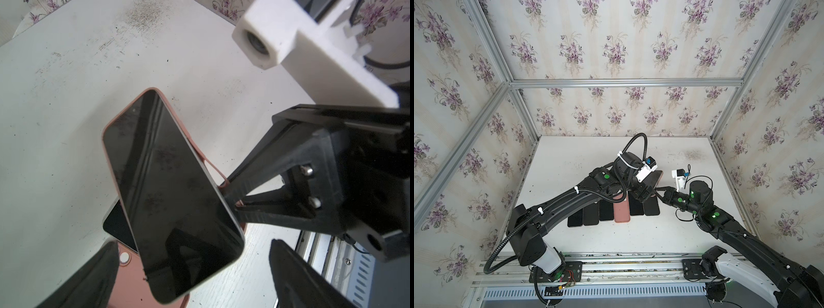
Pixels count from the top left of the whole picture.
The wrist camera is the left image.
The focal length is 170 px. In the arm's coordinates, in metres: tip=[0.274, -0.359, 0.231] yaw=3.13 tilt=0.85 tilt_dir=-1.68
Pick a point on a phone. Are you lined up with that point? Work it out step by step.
Phone: pixel (167, 192)
Going straight down, the gripper lands at: (192, 247)
Gap right in the image ≈ -0.018 m
Gap up in the image ≈ 0.033 m
Image right, in the arm's axes = (cos(yaw), sin(yaw)) = (cos(3.13), sin(3.13)) = (-1.000, 0.012)
Image up, in the arm's axes = (-sin(yaw), cos(yaw)) = (-0.012, -1.000)
Move = gap right × image right + gap up × image up = -0.018 × (-1.000, 0.012) + 0.033 × (-0.012, -1.000) = (0.018, -0.033) m
New position = tip + move = (0.274, -0.359) + (0.018, -0.033) = (0.292, -0.392) m
Length of the move = √(0.018² + (-0.033)²) = 0.038 m
Lined up (within 0.02 m)? 0.038 ≥ 0.02, so no
